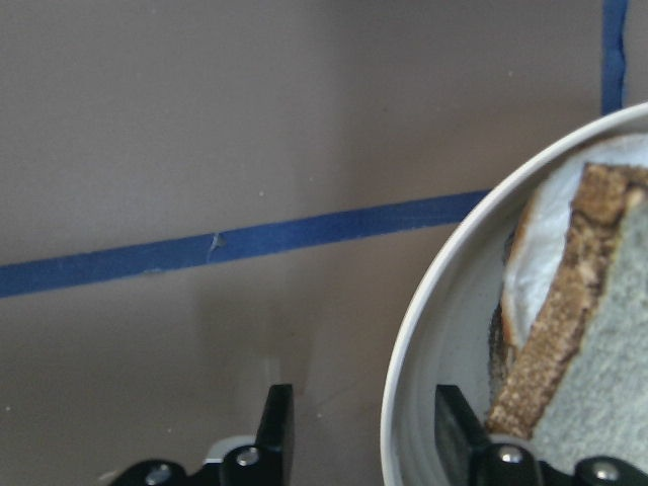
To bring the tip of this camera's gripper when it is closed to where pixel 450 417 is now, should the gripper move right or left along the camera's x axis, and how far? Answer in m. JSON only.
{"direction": "right", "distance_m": 0.024}

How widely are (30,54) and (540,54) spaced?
15.2 cm

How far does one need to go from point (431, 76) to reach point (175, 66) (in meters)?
0.077

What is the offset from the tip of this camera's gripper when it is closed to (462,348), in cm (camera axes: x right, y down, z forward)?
(3.5, -2.1, 0.4)

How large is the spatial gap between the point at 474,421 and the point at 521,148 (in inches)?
3.53

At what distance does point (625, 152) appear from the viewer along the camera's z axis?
13.8 cm

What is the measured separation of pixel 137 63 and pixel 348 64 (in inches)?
2.41

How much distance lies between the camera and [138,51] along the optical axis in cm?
13.2

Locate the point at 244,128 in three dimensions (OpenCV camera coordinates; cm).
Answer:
(-2.5, -3.5, 14.2)

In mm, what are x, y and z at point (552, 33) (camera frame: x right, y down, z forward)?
(73, -68, 151)

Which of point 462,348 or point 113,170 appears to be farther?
point 462,348

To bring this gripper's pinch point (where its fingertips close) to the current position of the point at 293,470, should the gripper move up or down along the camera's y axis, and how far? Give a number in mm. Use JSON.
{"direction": "down", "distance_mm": 25}

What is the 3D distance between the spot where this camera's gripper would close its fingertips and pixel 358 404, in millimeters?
10

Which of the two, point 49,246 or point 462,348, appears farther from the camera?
point 462,348

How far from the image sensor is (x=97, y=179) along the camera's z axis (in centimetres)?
13.8

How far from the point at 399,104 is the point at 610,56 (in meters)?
0.075

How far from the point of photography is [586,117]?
16.0 centimetres

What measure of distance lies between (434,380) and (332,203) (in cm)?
7.2

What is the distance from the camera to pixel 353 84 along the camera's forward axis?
0.144m

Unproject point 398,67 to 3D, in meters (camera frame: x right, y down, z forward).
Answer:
(0.022, -0.055, 0.145)

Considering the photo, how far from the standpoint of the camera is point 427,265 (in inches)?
6.39

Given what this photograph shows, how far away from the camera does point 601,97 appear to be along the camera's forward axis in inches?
6.26

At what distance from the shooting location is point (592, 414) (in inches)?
5.05

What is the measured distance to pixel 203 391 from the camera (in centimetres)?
15.9
